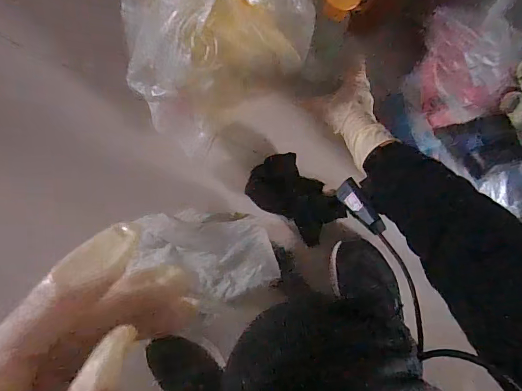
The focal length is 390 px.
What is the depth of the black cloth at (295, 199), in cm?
61.8
